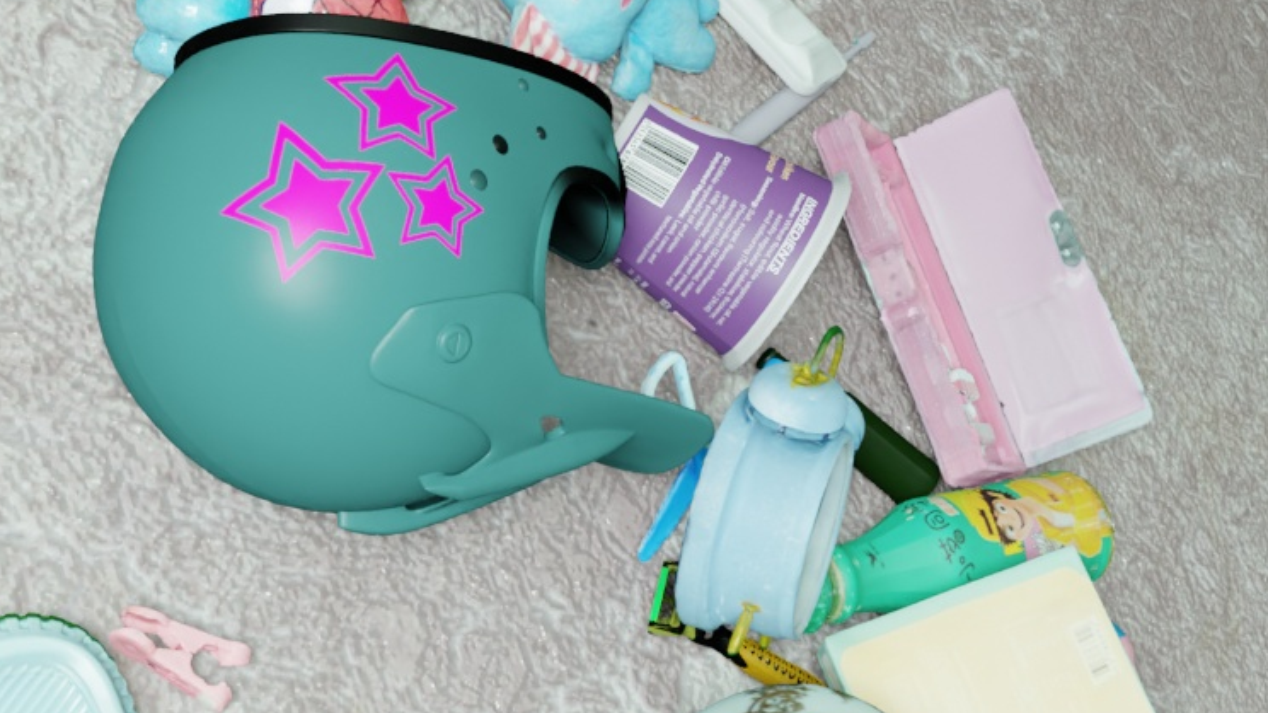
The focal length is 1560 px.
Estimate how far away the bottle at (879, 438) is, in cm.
88.8
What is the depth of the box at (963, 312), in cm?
93.6
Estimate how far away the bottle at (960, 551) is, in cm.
85.6
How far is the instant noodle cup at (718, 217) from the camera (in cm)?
85.2
